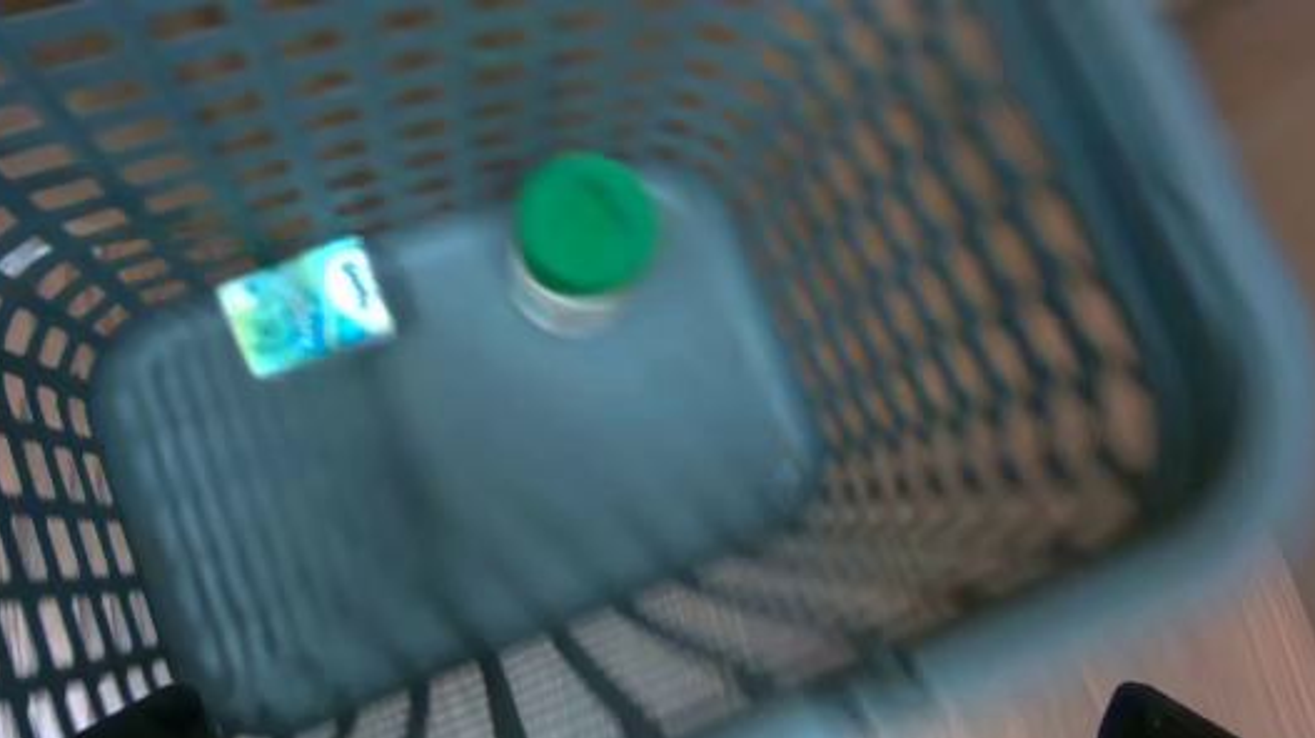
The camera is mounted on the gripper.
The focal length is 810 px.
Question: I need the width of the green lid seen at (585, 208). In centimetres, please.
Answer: Roughly 6.6 cm.

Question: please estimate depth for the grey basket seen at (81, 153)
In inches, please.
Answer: Depth: 11.7 in.

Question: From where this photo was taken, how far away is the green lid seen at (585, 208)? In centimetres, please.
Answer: Depth: 38.1 cm.

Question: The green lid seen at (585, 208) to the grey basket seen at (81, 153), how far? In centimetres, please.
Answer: That's roughly 20.3 cm.

